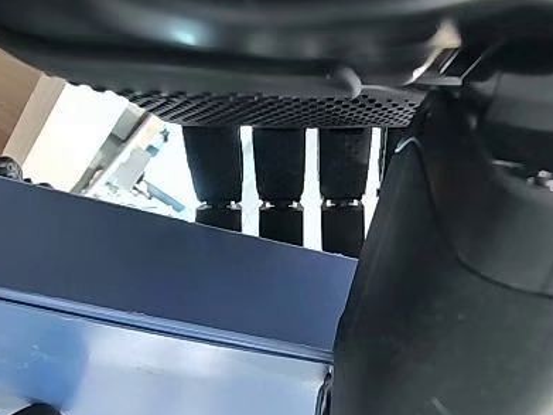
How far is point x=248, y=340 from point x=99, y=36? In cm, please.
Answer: About 7.3 cm, straight-line.
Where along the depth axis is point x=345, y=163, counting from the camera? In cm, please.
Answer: I'd say 12.9 cm.
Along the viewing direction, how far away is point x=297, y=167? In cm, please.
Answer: That's 13.9 cm.
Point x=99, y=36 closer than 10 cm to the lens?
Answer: Yes
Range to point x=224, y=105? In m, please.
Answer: Looks like 0.084 m.
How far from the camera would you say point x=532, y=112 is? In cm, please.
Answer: Point x=532, y=112 sits about 4.9 cm away.
